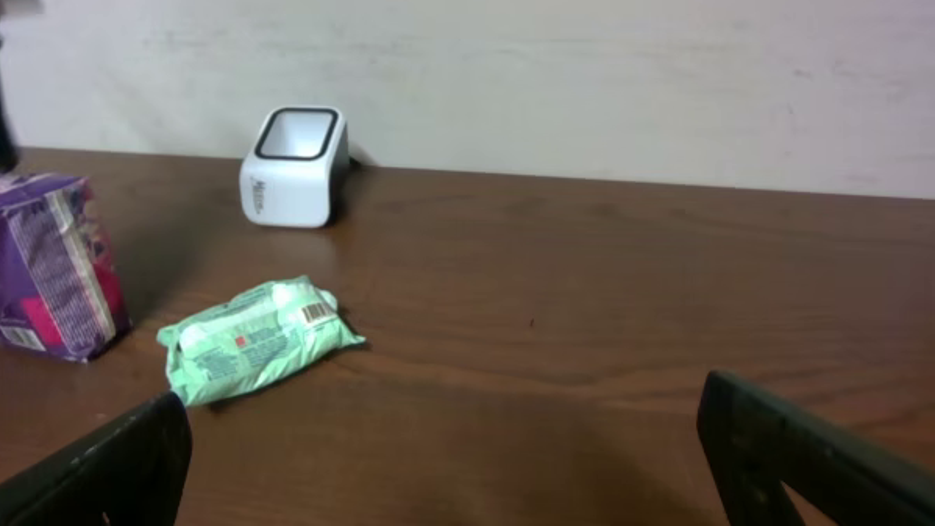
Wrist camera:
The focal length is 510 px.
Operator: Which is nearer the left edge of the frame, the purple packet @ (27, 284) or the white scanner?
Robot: The purple packet
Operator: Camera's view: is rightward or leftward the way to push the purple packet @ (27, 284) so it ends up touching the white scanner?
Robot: Rightward
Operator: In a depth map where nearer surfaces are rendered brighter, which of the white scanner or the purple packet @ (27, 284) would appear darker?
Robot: The white scanner
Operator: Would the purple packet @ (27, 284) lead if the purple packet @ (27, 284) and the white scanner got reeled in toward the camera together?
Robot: Yes
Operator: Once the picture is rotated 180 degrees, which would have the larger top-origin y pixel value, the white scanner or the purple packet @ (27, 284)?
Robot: The white scanner
